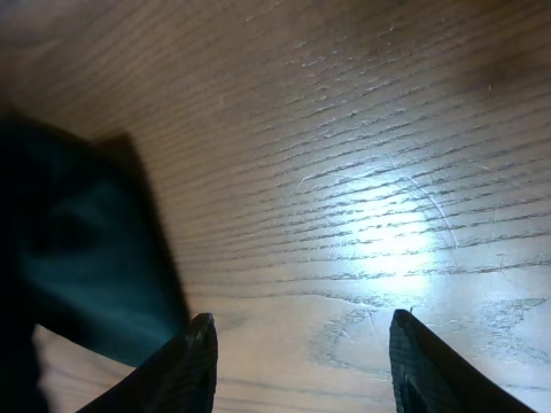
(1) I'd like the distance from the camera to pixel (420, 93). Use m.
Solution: 0.136
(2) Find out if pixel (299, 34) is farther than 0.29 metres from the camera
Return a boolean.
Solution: false
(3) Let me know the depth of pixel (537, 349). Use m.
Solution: 0.163
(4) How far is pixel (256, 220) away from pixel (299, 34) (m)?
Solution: 0.093
